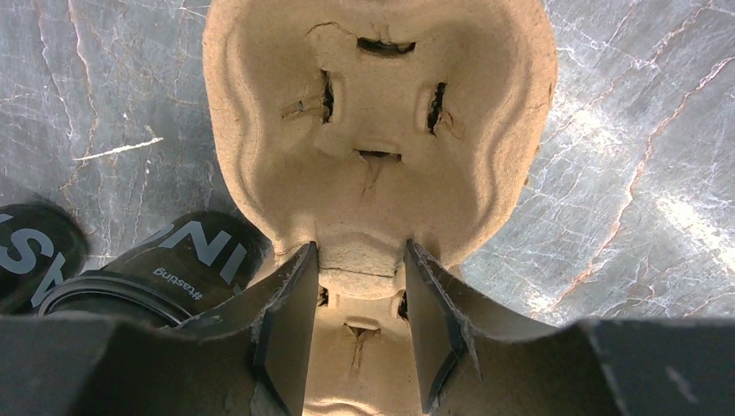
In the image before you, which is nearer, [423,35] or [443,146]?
[423,35]

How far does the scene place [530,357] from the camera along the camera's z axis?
0.137 feet

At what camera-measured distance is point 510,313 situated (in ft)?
0.262

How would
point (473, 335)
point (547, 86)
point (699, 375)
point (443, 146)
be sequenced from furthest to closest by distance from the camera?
point (443, 146) → point (547, 86) → point (473, 335) → point (699, 375)

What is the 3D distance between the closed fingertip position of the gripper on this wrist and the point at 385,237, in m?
0.013

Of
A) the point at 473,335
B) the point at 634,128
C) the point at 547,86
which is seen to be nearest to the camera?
the point at 473,335

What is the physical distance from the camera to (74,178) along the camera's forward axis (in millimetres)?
247

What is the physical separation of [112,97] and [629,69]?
0.892 feet

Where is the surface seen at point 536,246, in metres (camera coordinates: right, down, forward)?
(0.102, 0.022, 0.223)

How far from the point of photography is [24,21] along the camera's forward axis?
20.1cm

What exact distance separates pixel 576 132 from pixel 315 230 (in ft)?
0.460

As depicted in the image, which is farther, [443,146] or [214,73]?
[443,146]

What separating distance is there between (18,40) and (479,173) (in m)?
0.258

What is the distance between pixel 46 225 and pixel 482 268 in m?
0.285

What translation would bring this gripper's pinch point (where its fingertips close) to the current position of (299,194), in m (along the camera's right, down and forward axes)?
(-0.026, -0.023, 0.004)

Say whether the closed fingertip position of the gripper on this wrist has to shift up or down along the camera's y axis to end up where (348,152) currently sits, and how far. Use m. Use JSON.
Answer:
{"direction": "up", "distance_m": 0.042}

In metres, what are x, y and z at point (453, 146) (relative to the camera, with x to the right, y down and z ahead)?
(0.033, -0.024, 0.142)

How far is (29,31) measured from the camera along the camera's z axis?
0.667ft

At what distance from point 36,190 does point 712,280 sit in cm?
43.5

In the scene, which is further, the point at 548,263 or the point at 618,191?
the point at 548,263

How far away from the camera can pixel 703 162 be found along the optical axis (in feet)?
0.611

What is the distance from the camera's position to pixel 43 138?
235mm

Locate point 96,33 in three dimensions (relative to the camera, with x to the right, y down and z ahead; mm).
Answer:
(-144, -94, 198)

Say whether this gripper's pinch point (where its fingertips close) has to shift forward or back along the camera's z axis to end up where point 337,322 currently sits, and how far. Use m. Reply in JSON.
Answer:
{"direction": "forward", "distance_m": 0.073}

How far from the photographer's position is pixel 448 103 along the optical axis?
145mm

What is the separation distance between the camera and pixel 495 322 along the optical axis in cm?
7.3

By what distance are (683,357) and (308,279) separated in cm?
8.8
